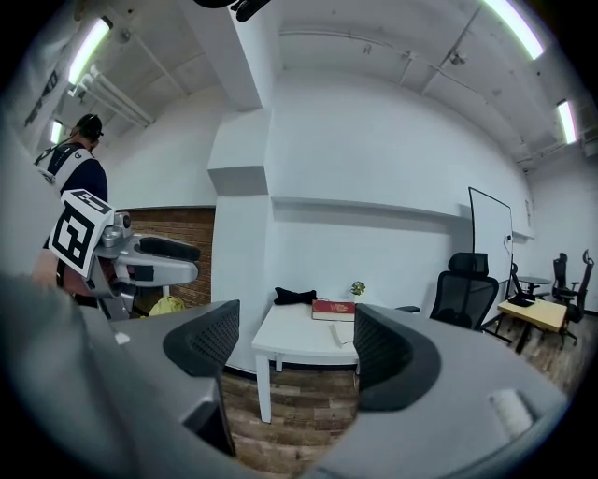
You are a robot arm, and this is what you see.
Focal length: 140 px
How far from the camera would you say the surface at 228,184 is, in cm? No need to be exact.
Answer: about 86cm
Would you say the book at 334,310 lies more than 30cm from where the camera is? (Y/N)
Answer: Y
How far apart are the case at 338,334 and the surface at 183,207 in real space, point to point, in cm? No need to be exact.
Answer: about 145cm
Is it the case at 338,334 or the surface at 204,300 that's closer to the camera?
Answer: the case at 338,334
From this vantage point, how far off is the surface at 313,323, in cm? No need to be exact.
Answer: about 65cm
Say whether the surface at 236,312 sits closer to the lens than the surface at 389,181 does. (Y/N)
Answer: Y
